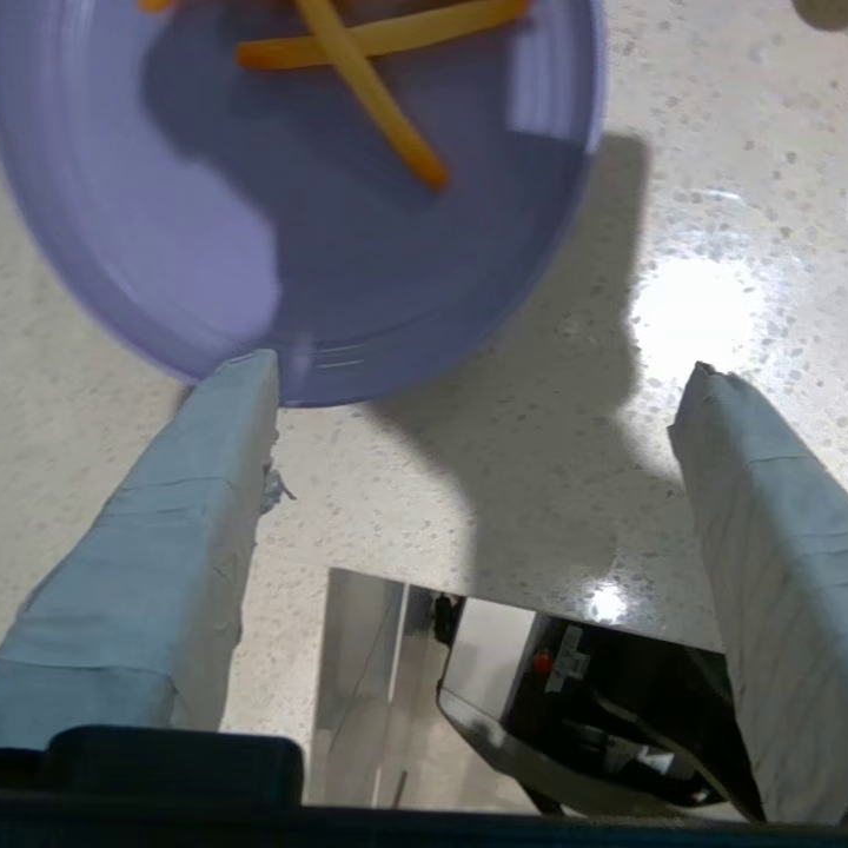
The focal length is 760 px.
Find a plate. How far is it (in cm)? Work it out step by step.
Position in the image: (213, 236)
Opposite edges: (17, 204), (578, 204)
Apparent size = 578 − 17 = 561 px
Actual size ≈ 18.5 cm
Depth = focal length × actual size ÷ apparent size = 760 × 18.5 ÷ 561 = 25.1 cm
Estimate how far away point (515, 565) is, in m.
0.290
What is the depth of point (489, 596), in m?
0.296
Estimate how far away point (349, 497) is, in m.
0.289
